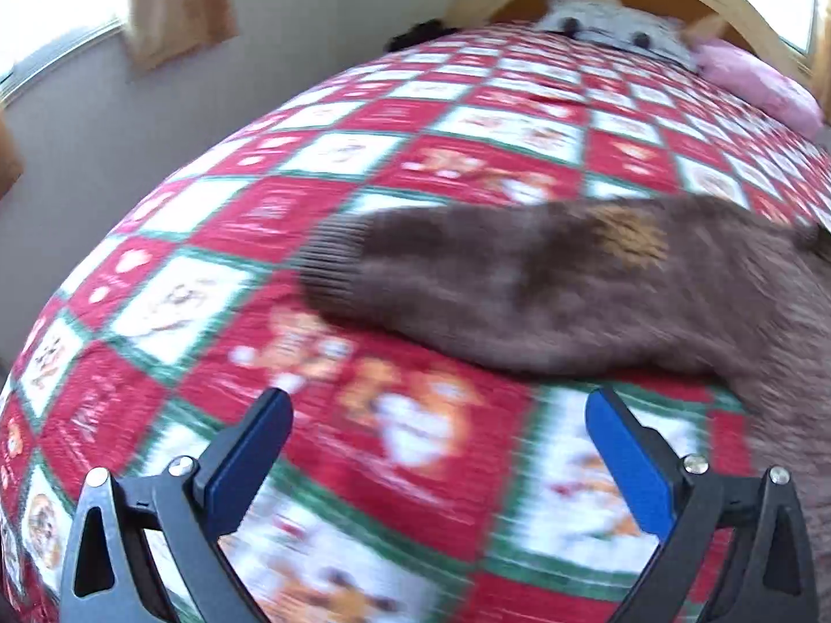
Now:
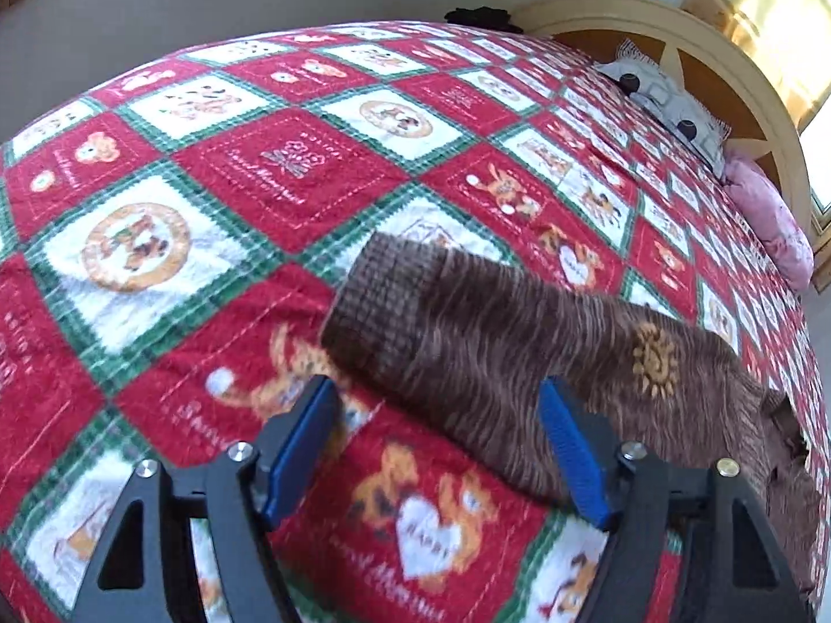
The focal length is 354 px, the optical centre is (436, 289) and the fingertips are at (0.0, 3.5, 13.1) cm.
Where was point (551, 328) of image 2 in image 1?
[491, 238]
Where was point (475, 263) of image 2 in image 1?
[406, 214]
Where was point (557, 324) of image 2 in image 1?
[497, 233]
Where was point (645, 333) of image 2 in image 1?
[612, 216]
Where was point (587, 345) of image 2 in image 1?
[535, 240]
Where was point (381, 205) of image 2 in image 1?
[339, 211]
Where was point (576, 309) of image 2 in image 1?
[515, 216]
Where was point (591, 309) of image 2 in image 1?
[533, 212]
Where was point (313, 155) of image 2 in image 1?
[284, 200]
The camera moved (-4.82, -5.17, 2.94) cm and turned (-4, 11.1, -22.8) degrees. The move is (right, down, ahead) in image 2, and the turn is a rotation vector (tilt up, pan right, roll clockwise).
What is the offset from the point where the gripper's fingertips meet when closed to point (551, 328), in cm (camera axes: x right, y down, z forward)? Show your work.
In image 1: (491, 238)
Lens distortion: small
Without the rotation = (491, 238) rotated by (4, -11.1, 22.8) degrees = (444, 226)
Shift in x = 444 - 551 = -107 px
Pixels from centre = 444 - 436 = 8 px
Depth = (focal length * move right - pixels from centre * move ahead) / shift = (354 * (-4.82) - 8 * 2.94) / (-107) = (-1706.28 - 23.52) / (-107) = -1729.8 / (-107) = 16.2 cm
Right of the camera ≈ 5.5 cm
Down from the camera ≈ 1.9 cm
Offset = (right, down, depth) - fingertips = (5.5, 1.9, 16.2) - (0.0, 3.5, 13.1) = (5.5, -1.6, 3.1) cm
Between the fingers? no
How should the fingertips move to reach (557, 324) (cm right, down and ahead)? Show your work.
In image 1: (497, 233)
Lens distortion: small
Without the rotation = (497, 233) rotated by (4, -11.1, 22.8) degrees = (451, 224)
Shift in x = 451 - 557 = -106 px
Pixels from centre = 451 - 436 = 15 px
Depth = (focal length * move right - pixels from centre * move ahead) / shift = (354 * (-4.82) - 15 * 2.94) / (-106) = (-1706.28 - 44.1) / (-106) = -1750.38 / (-106) = 16.5 cm
Right of the camera ≈ 5.9 cm
Down from the camera ≈ 1.7 cm
Offset = (right, down, depth) - fingertips = (5.9, 1.7, 16.5) - (0.0, 3.5, 13.1) = (5.9, -1.8, 3.4) cm
Between the fingers? no
